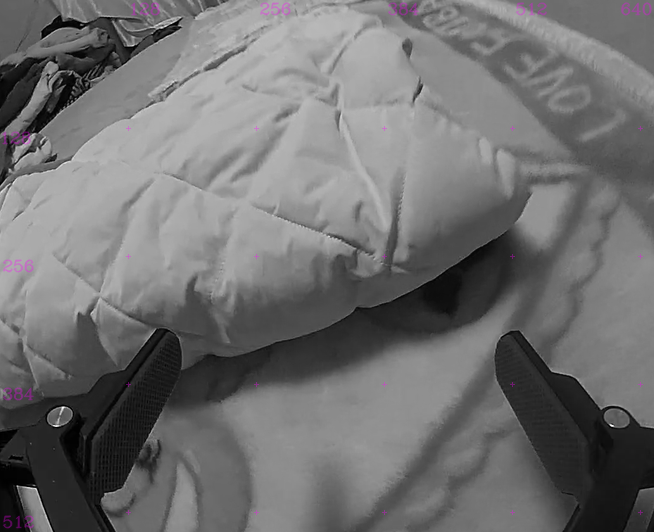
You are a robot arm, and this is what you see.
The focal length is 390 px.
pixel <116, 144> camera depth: 26.1 centimeters
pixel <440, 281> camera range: 20.6 centimeters
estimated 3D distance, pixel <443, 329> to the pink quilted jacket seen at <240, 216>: 11.5 centimeters
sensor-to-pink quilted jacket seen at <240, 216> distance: 17.5 centimeters
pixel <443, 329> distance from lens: 19.1 centimeters
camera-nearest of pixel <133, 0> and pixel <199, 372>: pixel <199, 372>
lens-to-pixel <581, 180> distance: 19.3 centimeters
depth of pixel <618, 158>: 18.8 centimeters
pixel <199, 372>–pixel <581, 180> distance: 26.9 centimeters
